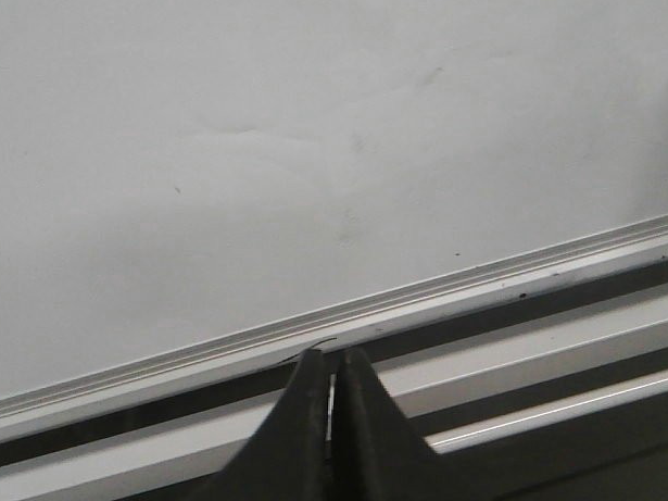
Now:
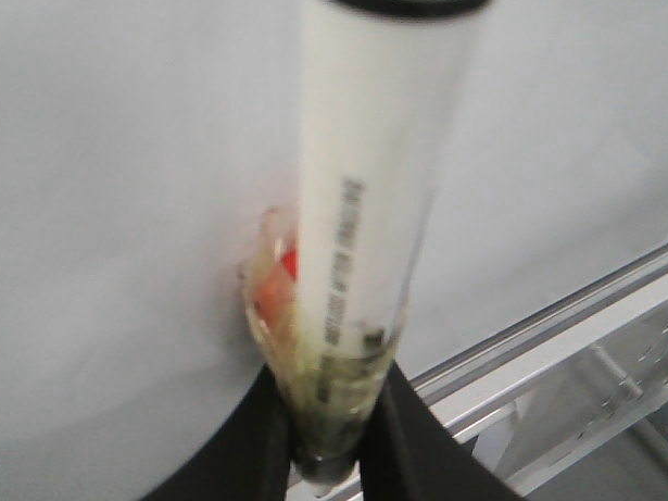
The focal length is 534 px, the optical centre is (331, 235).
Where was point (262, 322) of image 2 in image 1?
out of view
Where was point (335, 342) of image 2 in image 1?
out of view
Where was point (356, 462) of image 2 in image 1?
on the gripper
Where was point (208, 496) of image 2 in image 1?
on the gripper
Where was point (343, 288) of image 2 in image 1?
out of view
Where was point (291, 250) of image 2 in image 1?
out of view
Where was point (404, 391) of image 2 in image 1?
on the gripper
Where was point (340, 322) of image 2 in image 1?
out of view
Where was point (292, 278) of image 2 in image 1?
out of view
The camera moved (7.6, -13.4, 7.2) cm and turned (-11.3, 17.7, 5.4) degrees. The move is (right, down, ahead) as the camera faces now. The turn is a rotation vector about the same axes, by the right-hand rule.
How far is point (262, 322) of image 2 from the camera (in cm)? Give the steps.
Match in image 1: out of view, so can't triangulate
Depth by eye ≈ 11.3 cm
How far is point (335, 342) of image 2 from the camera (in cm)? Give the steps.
Match in image 1: out of view, so can't triangulate
Depth by eye ≈ 7.3 cm
